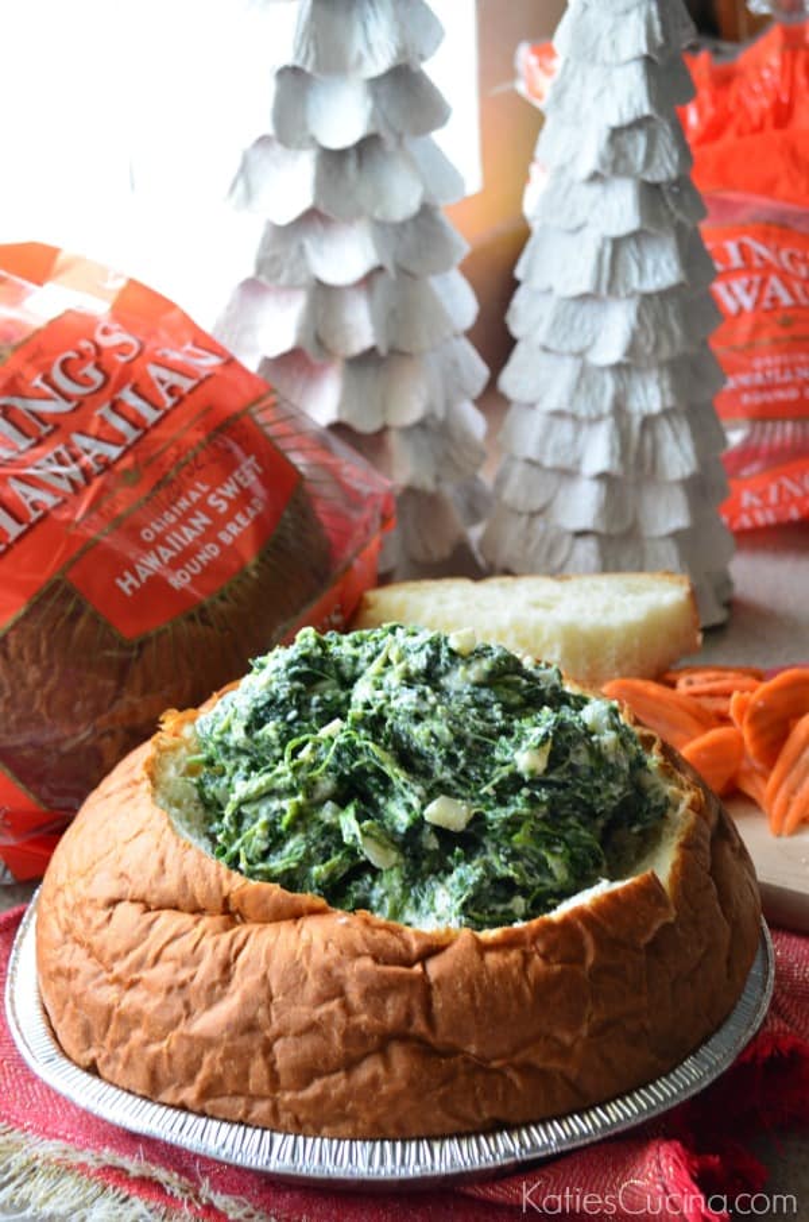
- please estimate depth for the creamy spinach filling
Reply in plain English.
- That's 27.5 in.
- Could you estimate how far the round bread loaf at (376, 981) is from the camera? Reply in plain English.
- 25.5 in, roughly.
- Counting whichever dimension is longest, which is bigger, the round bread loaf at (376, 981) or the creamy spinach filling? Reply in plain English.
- The round bread loaf comes out bigger.
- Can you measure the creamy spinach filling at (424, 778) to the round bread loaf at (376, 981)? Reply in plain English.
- That's roughly 3.0 in.
